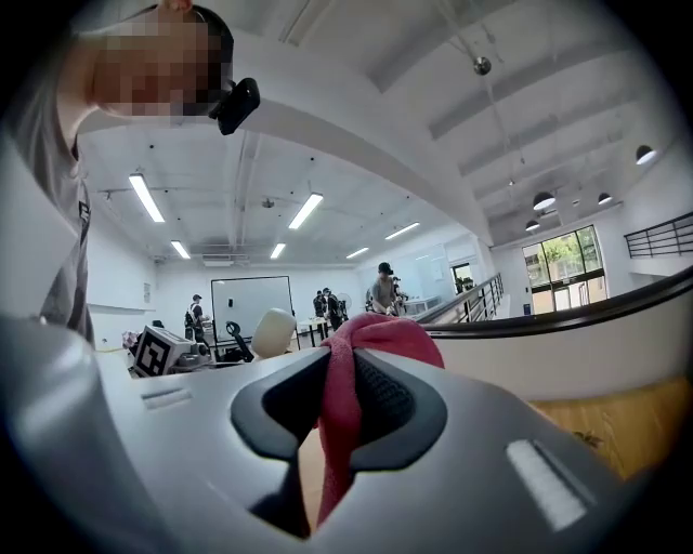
[request] Tell me how far into the scene the pink cloth located at (374, 337) sits, measured from the camera.
1) 12 cm
2) 24 cm
3) 6 cm
[reply] 1)
[request] Can you tell me which is farther away, the surface at (496, 233) or the surface at (413, 347)?
1) the surface at (413, 347)
2) the surface at (496, 233)
[reply] 2)
[request] How much is the distance from the pink cloth located at (374, 337) to the surface at (270, 202)?
1) 1009 cm
2) 541 cm
3) 1882 cm
4) 290 cm
[reply] 4)
[request] Measure the straight-line distance from the surface at (475, 355) to the surface at (413, 347).
1) 60 cm
2) 129 cm
[reply] 1)
[request] need distance the surface at (496, 233) to the surface at (266, 258)
1) 175 cm
2) 1779 cm
3) 822 cm
4) 380 cm
[reply] 3)
